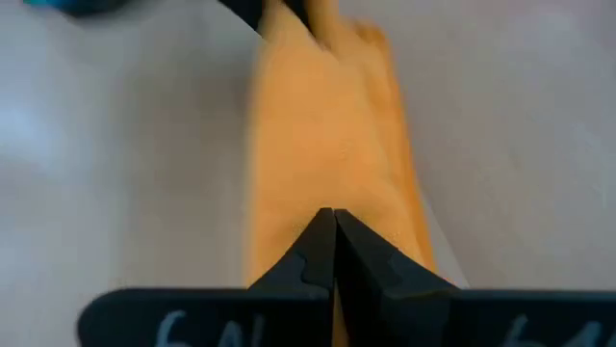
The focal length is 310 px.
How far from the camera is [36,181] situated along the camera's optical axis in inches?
6.71

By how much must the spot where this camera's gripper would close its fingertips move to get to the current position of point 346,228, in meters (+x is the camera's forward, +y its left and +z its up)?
(-0.023, 0.000, 0.003)

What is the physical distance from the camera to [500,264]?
0.13 metres

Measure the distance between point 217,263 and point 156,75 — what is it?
0.14 meters

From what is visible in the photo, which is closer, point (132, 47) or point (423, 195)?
point (423, 195)

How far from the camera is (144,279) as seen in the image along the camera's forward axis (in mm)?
136

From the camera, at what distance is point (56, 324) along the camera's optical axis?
0.424 ft

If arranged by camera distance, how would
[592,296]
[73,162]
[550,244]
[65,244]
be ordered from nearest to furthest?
[592,296], [550,244], [65,244], [73,162]

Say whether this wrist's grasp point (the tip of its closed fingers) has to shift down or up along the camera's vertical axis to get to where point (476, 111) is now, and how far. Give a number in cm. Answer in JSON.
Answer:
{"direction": "up", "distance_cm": 5.2}

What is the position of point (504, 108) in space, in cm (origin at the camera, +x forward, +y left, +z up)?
(16.8, -10.7, 3.5)

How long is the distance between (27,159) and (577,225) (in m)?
0.28

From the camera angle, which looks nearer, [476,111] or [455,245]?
[455,245]

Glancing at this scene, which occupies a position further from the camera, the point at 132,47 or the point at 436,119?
the point at 132,47

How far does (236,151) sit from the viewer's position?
169 millimetres

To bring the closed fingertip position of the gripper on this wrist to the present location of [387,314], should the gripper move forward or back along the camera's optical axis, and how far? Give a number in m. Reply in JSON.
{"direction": "back", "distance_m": 0.057}

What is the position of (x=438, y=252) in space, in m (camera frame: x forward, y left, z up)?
(0.131, -0.055, -0.033)

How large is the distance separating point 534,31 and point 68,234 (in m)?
0.29

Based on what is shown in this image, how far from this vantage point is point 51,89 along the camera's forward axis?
21.3 cm

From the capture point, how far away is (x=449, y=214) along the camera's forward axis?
0.457ft

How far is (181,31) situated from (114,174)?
128 millimetres

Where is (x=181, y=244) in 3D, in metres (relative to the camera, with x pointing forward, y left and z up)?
(0.143, 0.058, -0.033)

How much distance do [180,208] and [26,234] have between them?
0.08m

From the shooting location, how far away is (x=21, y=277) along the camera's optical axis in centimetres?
14.2

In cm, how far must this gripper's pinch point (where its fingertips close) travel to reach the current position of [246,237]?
5.1

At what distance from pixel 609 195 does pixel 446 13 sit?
5.90 inches

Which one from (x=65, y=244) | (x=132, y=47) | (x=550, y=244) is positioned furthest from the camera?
(x=132, y=47)

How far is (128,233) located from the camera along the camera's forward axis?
0.15 meters
